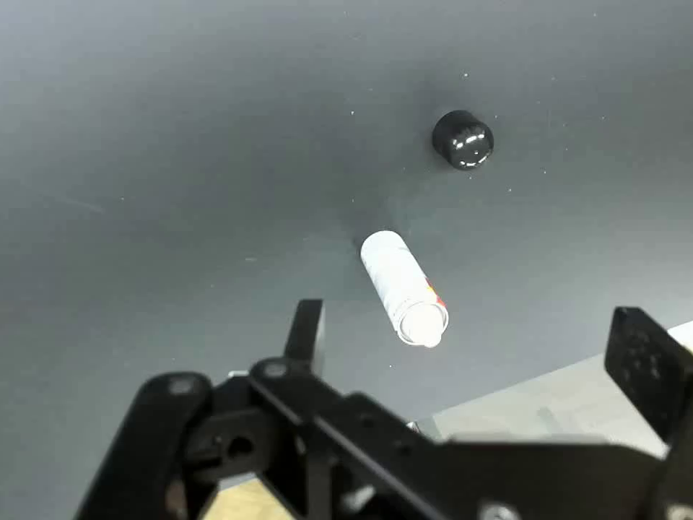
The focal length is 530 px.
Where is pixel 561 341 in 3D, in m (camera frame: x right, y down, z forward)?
(0.321, 0.122, 0.779)

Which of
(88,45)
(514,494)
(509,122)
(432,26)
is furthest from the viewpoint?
(509,122)

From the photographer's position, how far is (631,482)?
8.5 cm

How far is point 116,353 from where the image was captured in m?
0.613

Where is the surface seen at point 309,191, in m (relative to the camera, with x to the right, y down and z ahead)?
(-0.039, -0.072, 0.561)

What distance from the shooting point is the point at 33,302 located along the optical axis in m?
0.558

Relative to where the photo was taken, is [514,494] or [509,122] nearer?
[514,494]

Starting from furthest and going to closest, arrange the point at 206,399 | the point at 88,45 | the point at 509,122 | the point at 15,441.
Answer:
the point at 15,441, the point at 509,122, the point at 88,45, the point at 206,399

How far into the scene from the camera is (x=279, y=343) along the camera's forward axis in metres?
0.658

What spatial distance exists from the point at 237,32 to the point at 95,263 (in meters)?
0.271

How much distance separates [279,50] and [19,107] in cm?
22.5

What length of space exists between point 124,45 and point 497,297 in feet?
1.695

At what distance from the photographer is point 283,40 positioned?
478mm

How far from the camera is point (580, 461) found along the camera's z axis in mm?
90

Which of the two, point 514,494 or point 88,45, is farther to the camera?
point 88,45

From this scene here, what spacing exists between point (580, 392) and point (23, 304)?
921 millimetres

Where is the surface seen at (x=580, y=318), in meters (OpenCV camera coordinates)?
(0.342, 0.085, 0.761)

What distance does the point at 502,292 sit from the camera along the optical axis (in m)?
0.700

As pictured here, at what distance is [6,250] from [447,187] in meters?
0.451

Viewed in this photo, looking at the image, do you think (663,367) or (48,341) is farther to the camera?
(48,341)

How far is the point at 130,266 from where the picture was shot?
1.840 feet

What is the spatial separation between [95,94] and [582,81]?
1.588ft

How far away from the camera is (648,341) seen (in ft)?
0.441
